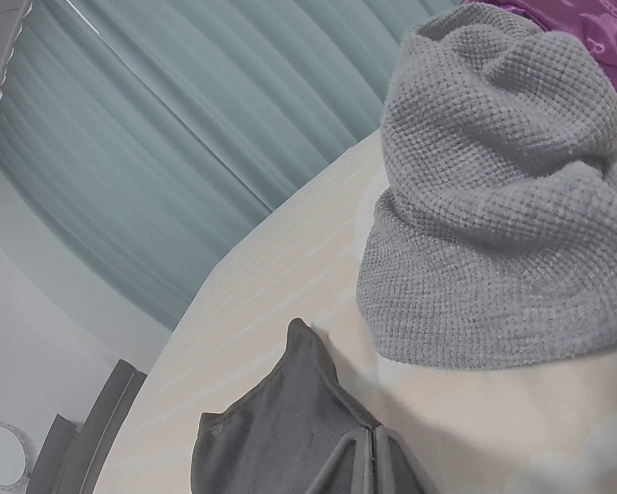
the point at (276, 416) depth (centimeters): 15
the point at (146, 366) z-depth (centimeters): 214
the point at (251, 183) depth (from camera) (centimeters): 150
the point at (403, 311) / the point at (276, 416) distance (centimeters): 11
